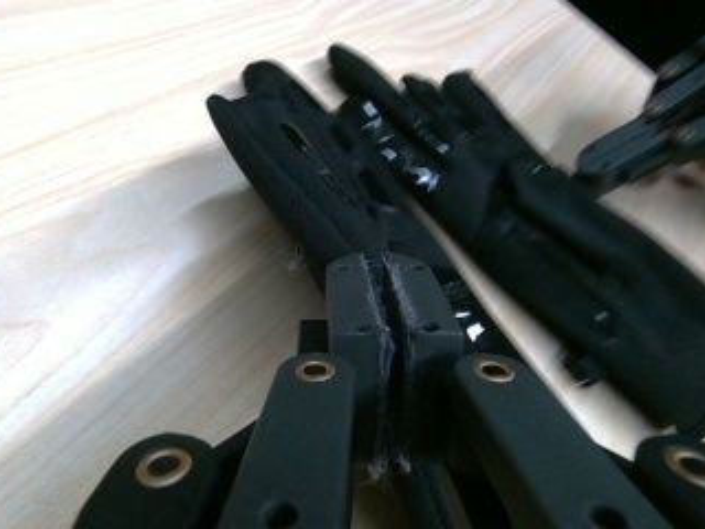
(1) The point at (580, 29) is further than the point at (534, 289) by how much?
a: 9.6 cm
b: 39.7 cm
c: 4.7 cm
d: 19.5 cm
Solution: d
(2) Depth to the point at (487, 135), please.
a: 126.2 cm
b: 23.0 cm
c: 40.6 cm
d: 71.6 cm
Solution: b
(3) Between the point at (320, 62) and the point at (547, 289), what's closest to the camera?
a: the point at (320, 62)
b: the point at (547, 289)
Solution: b
